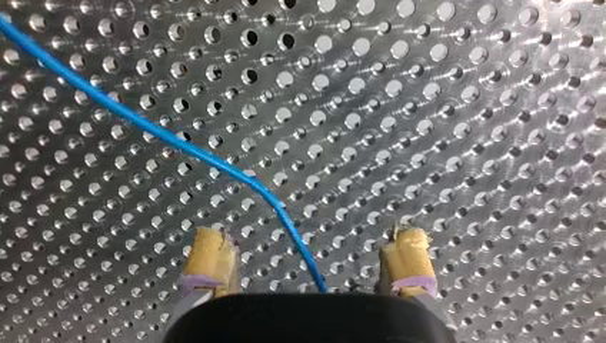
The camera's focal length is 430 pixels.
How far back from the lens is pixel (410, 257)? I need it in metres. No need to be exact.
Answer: About 0.12 m.
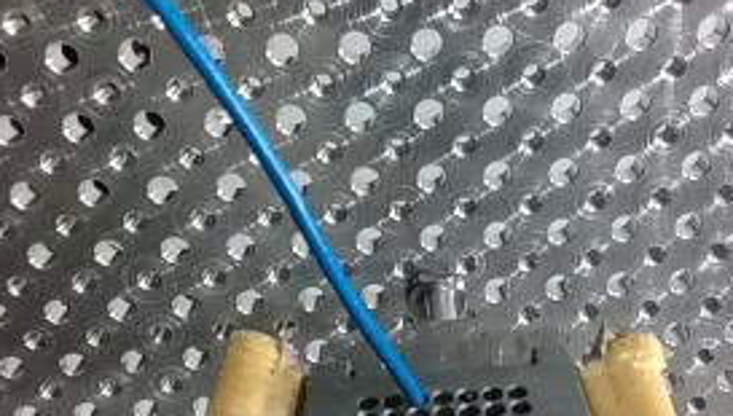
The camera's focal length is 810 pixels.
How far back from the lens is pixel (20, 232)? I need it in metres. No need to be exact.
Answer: About 0.25 m.
